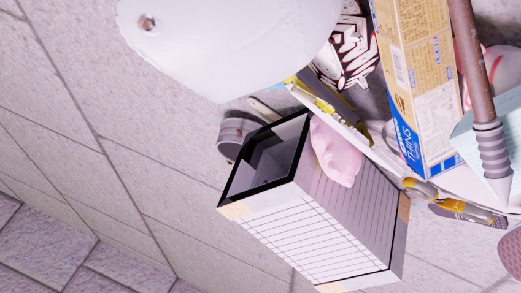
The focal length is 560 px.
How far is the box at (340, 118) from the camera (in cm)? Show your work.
Edges: (291, 75), (404, 178)
True span ≈ 17.9 cm
Apparent span = sqrt((404 - 291)^2 + (178 - 75)^2) = 153 px
Distance from the camera = focal length * true span / apparent span = 560 * 17.9 / 153 = 65.5 cm
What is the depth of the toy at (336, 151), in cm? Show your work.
Edges: (309, 128), (359, 170)
True span ≈ 8.6 cm
Apparent span = sqrt((359 - 309)^2 + (170 - 128)^2) = 65 px
Distance from the camera = focal length * true span / apparent span = 560 * 8.6 / 65 = 74.1 cm
